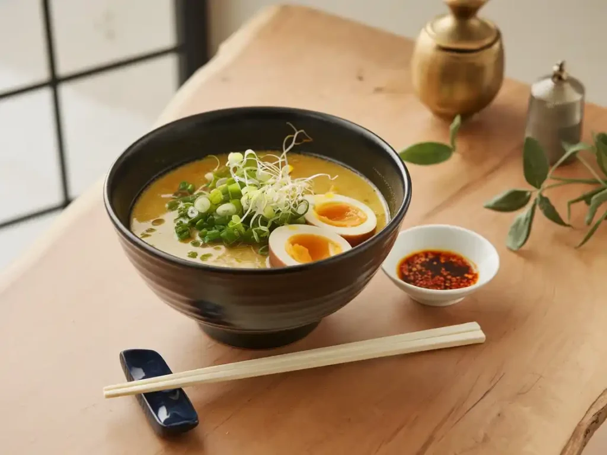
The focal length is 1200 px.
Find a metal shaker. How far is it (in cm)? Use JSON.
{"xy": [555, 112], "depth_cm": 88.7}
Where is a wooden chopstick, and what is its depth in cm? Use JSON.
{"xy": [309, 358], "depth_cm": 69.3}
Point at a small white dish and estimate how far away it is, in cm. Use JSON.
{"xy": [449, 244], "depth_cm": 80.0}
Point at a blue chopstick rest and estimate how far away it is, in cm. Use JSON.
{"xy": [160, 402], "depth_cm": 66.8}
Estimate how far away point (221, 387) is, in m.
0.692
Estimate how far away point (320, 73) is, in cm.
102.1
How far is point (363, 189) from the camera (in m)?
0.780
